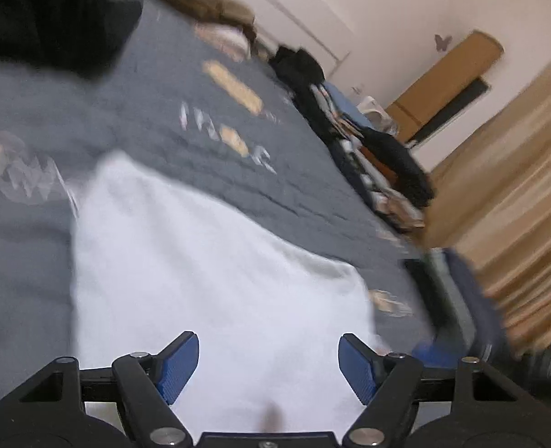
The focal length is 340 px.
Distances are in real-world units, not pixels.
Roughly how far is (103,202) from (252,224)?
0.122 m

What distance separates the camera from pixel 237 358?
19.3 cm

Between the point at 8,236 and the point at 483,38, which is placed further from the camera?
the point at 483,38

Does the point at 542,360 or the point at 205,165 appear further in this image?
the point at 205,165

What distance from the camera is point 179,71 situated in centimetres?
62.1

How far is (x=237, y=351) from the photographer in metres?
0.198

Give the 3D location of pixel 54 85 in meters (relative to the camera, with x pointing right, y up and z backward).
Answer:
(-0.229, 0.152, -0.281)

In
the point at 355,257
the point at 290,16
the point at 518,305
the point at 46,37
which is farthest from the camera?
the point at 290,16

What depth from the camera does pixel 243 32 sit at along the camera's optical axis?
140.7cm

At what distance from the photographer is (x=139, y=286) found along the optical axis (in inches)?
7.02

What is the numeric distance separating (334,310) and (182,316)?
14.5 centimetres

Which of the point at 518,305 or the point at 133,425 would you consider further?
the point at 518,305

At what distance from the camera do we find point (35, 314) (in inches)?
5.60

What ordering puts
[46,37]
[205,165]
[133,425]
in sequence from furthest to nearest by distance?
[205,165]
[46,37]
[133,425]

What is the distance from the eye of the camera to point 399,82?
2.102 meters

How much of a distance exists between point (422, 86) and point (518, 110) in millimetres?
667

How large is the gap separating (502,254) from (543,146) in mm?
653

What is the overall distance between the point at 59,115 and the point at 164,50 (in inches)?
19.02

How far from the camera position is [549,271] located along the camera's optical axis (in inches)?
45.90

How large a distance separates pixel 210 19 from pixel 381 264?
120.4 cm

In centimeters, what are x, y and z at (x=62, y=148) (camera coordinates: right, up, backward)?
(-17.8, 6.8, -24.1)

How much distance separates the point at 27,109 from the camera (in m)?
0.232

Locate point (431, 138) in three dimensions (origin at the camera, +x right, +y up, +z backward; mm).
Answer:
(989, 562, -1962)
